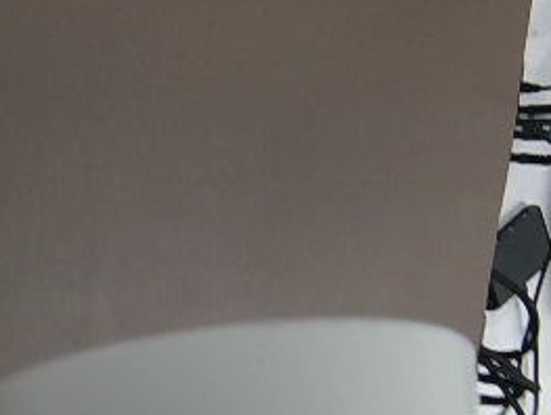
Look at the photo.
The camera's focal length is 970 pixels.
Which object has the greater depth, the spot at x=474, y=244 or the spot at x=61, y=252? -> the spot at x=474, y=244
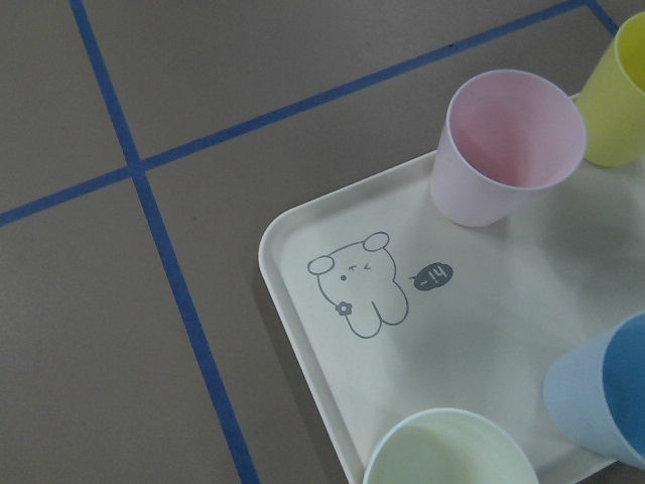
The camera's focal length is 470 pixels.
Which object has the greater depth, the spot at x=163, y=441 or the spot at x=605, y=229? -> the spot at x=605, y=229
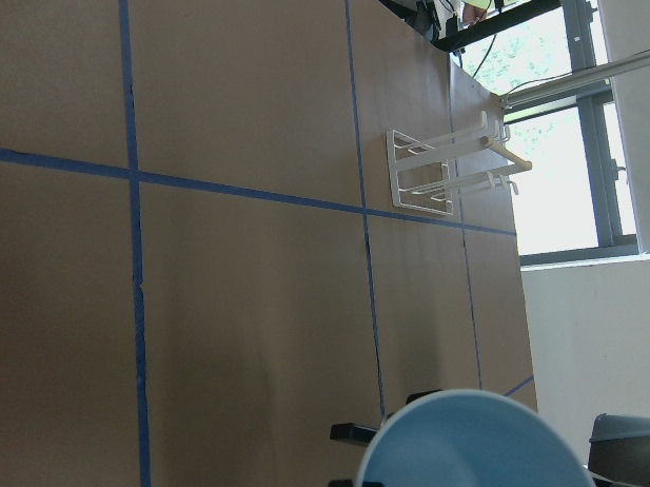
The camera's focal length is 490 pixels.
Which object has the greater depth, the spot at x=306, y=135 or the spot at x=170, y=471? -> the spot at x=306, y=135
